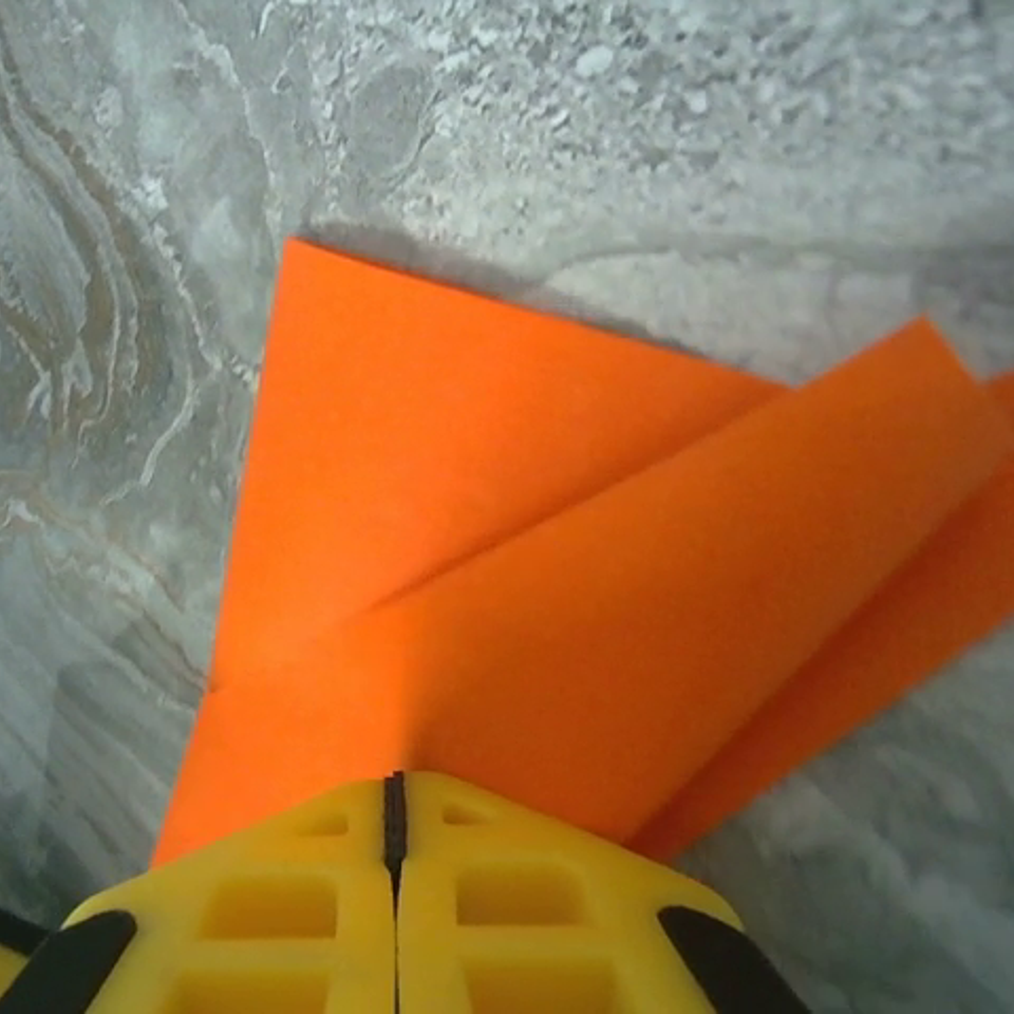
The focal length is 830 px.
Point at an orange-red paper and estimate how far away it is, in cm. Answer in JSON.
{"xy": [565, 565], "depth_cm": 7.6}
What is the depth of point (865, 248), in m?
0.063
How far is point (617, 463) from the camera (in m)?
0.074
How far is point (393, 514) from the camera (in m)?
0.089
